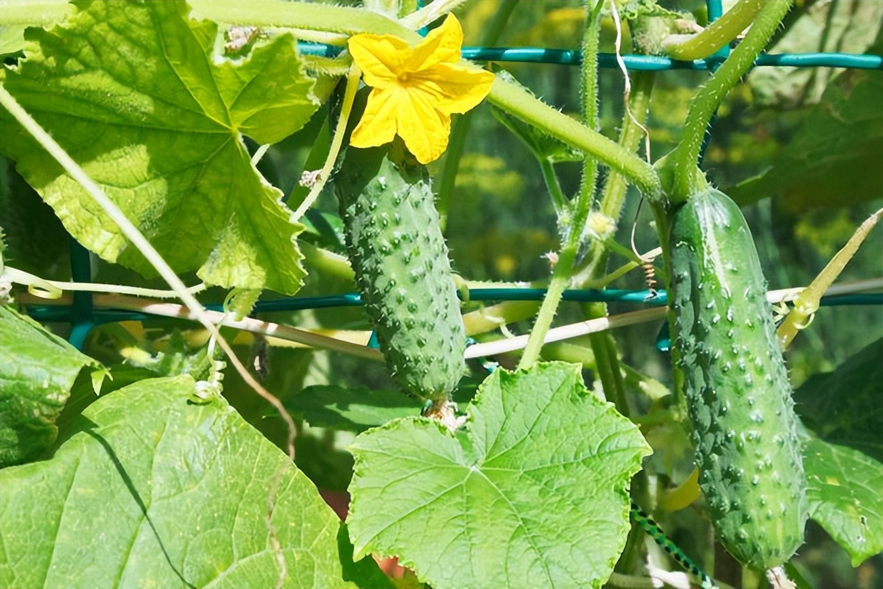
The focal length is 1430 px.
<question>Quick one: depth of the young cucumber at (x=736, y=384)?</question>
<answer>39.2 centimetres</answer>
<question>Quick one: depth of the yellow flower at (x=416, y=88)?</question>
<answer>38.5 centimetres</answer>
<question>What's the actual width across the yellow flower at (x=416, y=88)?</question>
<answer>3.9 centimetres</answer>
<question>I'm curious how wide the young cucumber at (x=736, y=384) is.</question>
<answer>2.8 centimetres</answer>
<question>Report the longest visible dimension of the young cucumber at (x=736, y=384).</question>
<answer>10.5 centimetres</answer>
